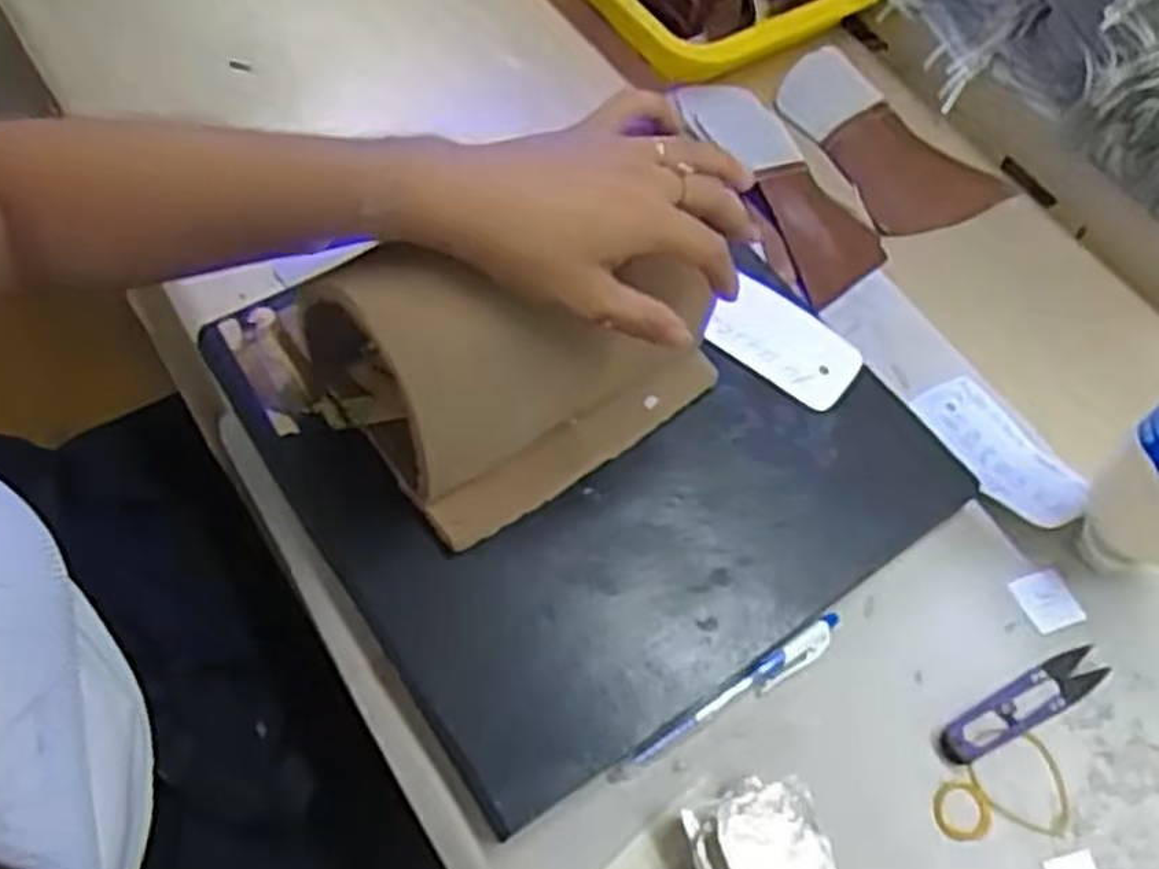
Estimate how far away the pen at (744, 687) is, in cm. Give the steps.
Edge pixels: (617, 777), (839, 624)
Physical size across the line of sight ≈ 12.8 cm
Apparent size = √((839 - 617)² + (777 - 624)²) = 270 px
Focal length ≈ 1020 px
Distance = focal length × physical size / apparent size = 1020 × 12.8 / 270 = 48.4 cm
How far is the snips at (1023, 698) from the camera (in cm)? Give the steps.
Edge pixels: (945, 762), (1106, 667)
Physical size across the line of sight ≈ 9.1 cm
Apparent size = √((1106 - 945)² + (762 - 667)²) = 187 px
Distance = focal length × physical size / apparent size = 1020 × 9.1 / 187 = 49.6 cm
